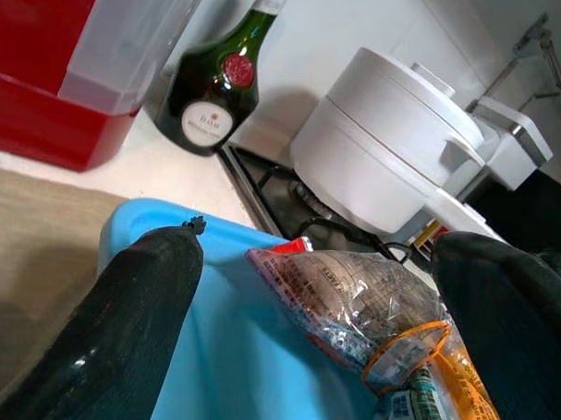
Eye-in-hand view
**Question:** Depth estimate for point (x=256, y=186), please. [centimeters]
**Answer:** Around 45.8 centimeters.

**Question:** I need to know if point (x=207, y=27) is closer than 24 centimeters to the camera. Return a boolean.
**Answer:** False

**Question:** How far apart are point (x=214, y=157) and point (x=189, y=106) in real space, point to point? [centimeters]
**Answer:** 8.6 centimeters or so.

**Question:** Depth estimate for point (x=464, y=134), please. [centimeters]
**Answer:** The camera is 40.2 centimeters from point (x=464, y=134).

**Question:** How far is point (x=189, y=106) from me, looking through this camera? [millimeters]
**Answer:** Somewhere near 410 millimeters.

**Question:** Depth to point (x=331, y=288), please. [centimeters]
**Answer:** Its depth is about 13.7 centimeters.

